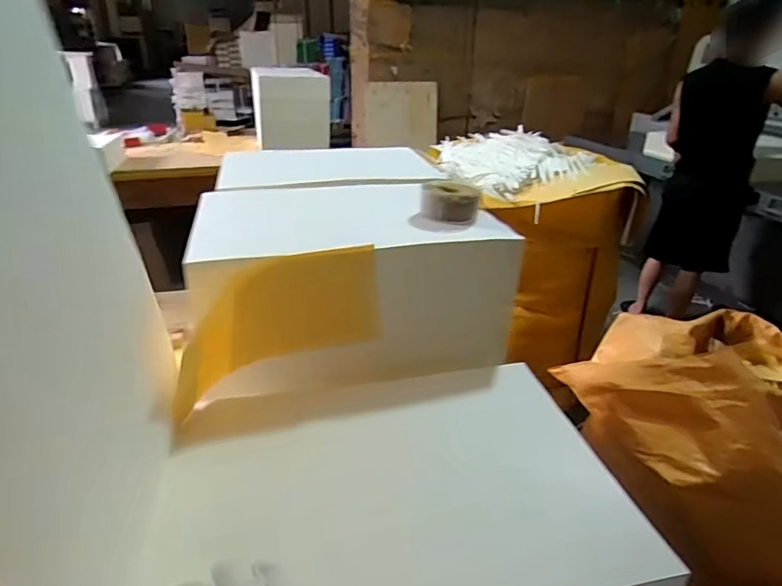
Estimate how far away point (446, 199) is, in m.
0.64
